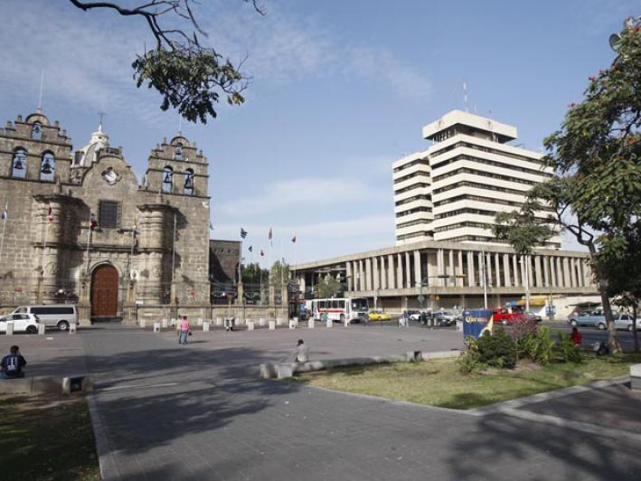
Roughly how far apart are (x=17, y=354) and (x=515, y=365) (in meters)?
13.7

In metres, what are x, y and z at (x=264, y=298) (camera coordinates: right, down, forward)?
(-5.46, 5.68, 44.50)

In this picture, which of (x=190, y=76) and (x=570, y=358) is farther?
(x=570, y=358)

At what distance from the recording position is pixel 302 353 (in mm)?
14630

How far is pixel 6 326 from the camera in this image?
1143 inches

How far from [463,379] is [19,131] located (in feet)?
144

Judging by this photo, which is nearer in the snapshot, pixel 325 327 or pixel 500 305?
pixel 325 327

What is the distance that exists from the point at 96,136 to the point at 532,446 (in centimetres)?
6683

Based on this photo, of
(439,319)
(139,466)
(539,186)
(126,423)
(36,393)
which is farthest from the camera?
(439,319)

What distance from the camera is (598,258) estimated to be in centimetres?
1345

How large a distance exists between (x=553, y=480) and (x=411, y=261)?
74375 mm

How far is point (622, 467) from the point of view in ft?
17.1

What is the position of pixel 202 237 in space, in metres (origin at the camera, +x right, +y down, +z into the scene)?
(-11.88, -0.32, 45.85)

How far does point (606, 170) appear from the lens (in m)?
10.6

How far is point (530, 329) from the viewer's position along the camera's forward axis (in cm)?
1442

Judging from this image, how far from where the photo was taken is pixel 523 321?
14.5 m

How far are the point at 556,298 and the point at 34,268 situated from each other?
63.7m

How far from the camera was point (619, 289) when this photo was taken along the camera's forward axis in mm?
16727

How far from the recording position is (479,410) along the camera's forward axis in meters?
7.97

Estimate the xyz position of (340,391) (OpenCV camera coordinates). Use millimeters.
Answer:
(452, 3447, 10416)

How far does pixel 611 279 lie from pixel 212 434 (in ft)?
52.0

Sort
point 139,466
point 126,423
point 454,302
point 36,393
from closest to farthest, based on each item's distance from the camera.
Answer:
point 139,466
point 126,423
point 36,393
point 454,302

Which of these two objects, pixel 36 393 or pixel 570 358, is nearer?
pixel 36 393
